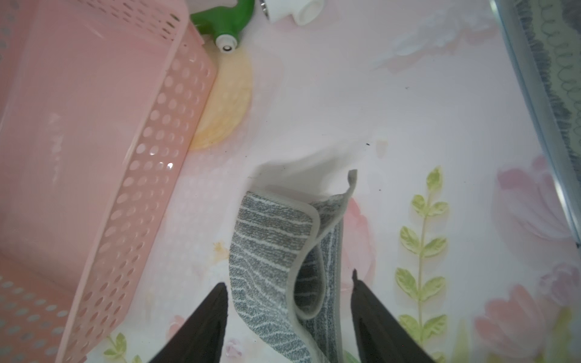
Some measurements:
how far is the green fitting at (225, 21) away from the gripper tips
I estimate 257mm.
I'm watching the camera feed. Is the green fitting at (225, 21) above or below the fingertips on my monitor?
The green fitting at (225, 21) appears above the fingertips in the picture.
